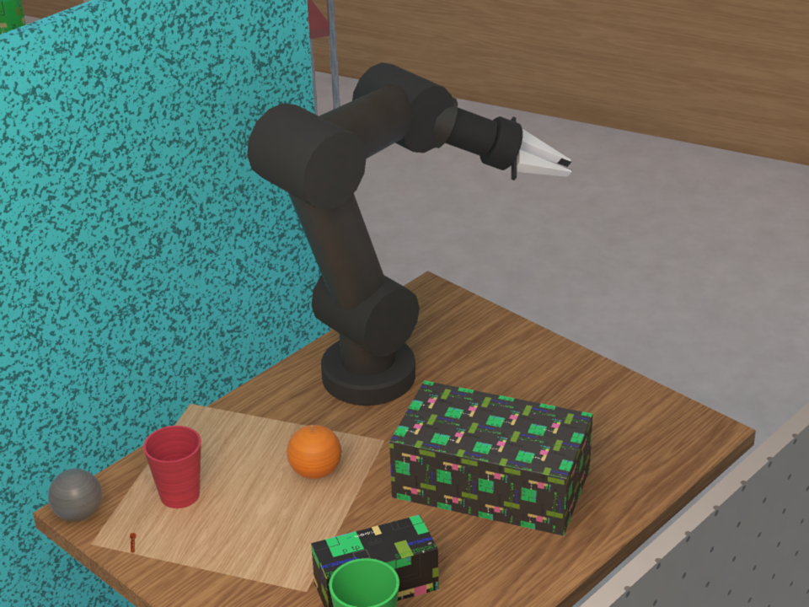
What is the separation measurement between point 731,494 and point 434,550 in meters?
0.38

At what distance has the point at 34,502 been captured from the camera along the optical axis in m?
2.22

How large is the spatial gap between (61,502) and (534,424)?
597mm

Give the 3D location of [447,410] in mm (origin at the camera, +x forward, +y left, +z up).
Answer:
(1872, -55, -136)

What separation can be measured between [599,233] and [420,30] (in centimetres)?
94.2

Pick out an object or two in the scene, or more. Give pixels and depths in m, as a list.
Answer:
- ball (75, 495): 1.816 m
- cup (175, 464): 1.818 m

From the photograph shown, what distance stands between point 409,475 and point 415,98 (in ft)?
1.79

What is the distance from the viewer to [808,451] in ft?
5.23

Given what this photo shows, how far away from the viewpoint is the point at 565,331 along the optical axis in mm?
3307

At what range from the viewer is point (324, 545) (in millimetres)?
1711

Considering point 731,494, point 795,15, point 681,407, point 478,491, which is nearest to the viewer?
point 731,494

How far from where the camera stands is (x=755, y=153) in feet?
12.96

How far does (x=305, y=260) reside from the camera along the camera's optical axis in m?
2.48

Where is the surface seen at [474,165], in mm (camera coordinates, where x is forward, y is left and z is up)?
(3951, -190, 371)

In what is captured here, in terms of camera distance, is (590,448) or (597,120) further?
(597,120)

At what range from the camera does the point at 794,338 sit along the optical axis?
3262mm

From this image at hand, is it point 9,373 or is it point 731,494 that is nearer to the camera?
point 731,494

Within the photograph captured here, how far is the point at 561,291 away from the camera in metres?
3.44
